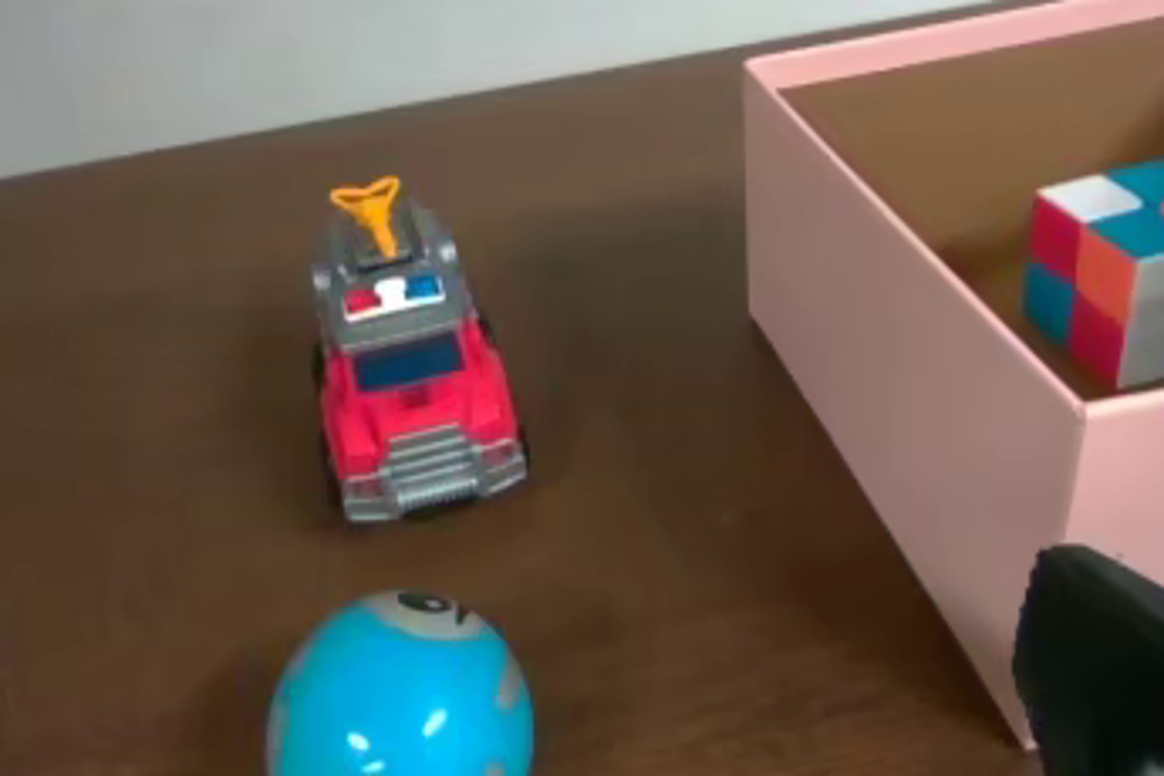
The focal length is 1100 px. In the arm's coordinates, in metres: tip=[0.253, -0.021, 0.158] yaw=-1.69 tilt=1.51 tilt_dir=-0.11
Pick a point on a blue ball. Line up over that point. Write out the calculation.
Blue ball: at (406, 716)
Where the gripper would land: below the image
Error right in the image ≈ -0.036 m
Error up in the image ≈ 0.080 m
Image right, in the arm's axes = (cos(yaw), sin(yaw)) = (cos(-1.69), sin(-1.69)) = (-0.119, -0.993)
Image up, in the arm's axes = (-sin(yaw), cos(yaw)) = (0.993, -0.119)
Move = error right × image right + error up × image up = -0.036 × (-0.119, -0.993) + 0.080 × (0.993, -0.119) = (0.084, 0.026) m
Target = tip + move = (0.253, -0.021) + (0.084, 0.026) = (0.337, 0.005) m
Distance to move = √(0.084² + 0.026²) = 0.088 m
Already lined up (within 0.02 m)? 0.088 ≥ 0.02, so no
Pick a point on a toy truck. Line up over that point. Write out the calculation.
Toy truck: at (426, 447)
Where the gripper would land: below the image
Error right in the image ≈ -0.042 m
Error up in the image ≈ 0.185 m
Image right, in the arm's axes = (cos(yaw), sin(yaw)) = (cos(-1.69), sin(-1.69)) = (-0.119, -0.993)
Image up, in the arm's axes = (-sin(yaw), cos(yaw)) = (0.993, -0.119)
Move = error right × image right + error up × image up = -0.042 × (-0.119, -0.993) + 0.185 × (0.993, -0.119) = (0.189, 0.020) m
Target = tip + move = (0.253, -0.021) + (0.189, 0.020) = (0.442, -0.001) m
Distance to move = √(0.189² + 0.020²) = 0.190 m
Already lined up (within 0.02 m)? 0.190 ≥ 0.02, so no
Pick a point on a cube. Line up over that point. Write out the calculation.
Cube: at (1155, 251)
Where the gripper would land: below the image
Error right in the image ≈ 0.182 m
Error up in the image ≈ 0.217 m
Image right, in the arm's axes = (cos(yaw), sin(yaw)) = (cos(-1.69), sin(-1.69)) = (-0.119, -0.993)
Image up, in the arm's axes = (-sin(yaw), cos(yaw)) = (0.993, -0.119)
Move = error right × image right + error up × image up = 0.182 × (-0.119, -0.993) + 0.217 × (0.993, -0.119) = (0.194, -0.207) m
Target = tip + move = (0.253, -0.021) + (0.194, -0.207) = (0.447, -0.228) m
Distance to move = √(0.194² + (-0.207)²) = 0.284 m
Already lined up (within 0.02 m)? 0.284 ≥ 0.02, so no
